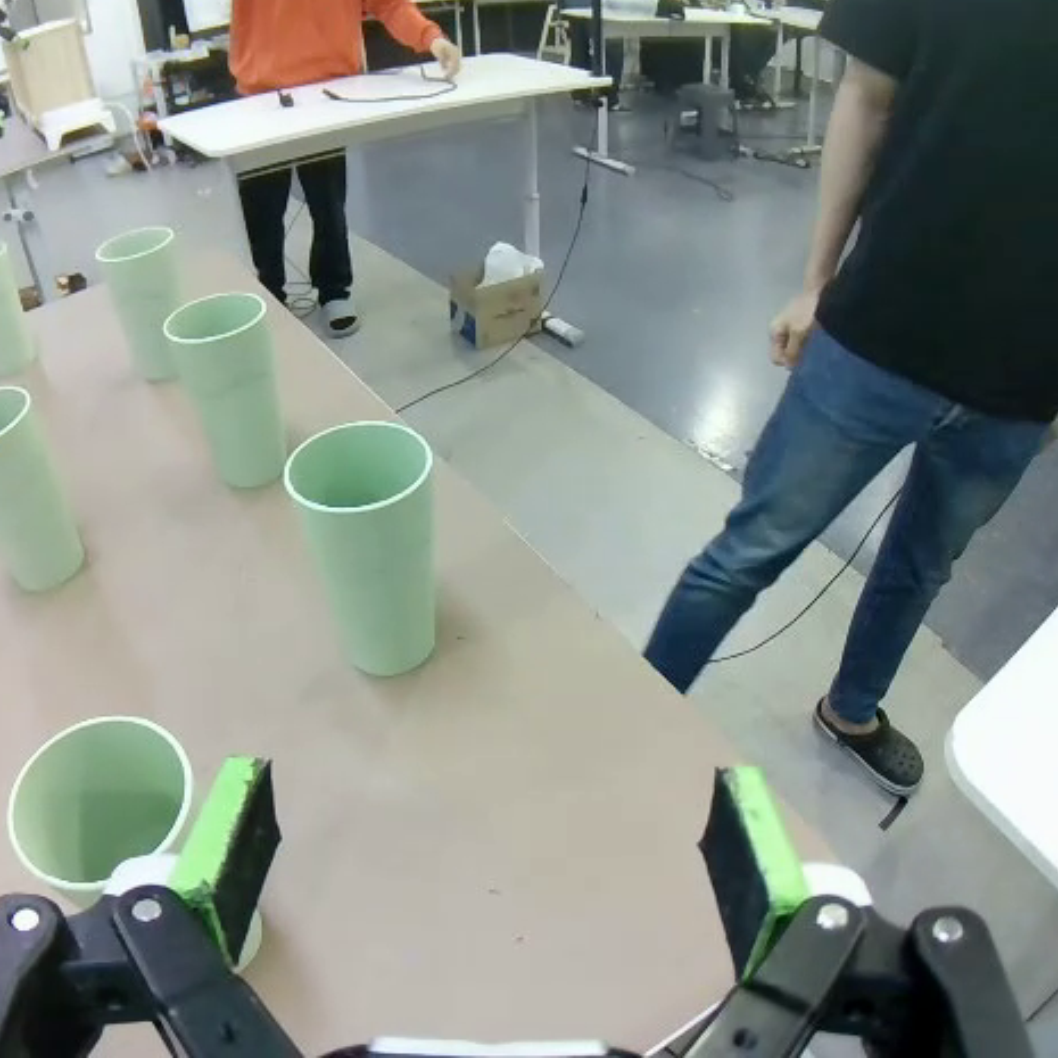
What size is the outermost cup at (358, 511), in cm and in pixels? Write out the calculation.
True size ≈ 17.0 cm
Endpoints: (357, 424), (362, 670)
Apparent size = √((362 − 357)² + (670 − 424)²) = 246 px
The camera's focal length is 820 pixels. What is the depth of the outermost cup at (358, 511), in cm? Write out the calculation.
Depth = focal length × true size / apparent size = 820 × 17.0 / 246 = 56.7 cm
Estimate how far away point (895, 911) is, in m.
1.21
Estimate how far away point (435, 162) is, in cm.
437.0
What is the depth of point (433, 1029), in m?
0.39
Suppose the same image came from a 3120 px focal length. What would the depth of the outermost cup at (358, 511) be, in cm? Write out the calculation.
Depth = focal length × true size / apparent size = 3120 × 17.0 / 246 = 215.6 cm
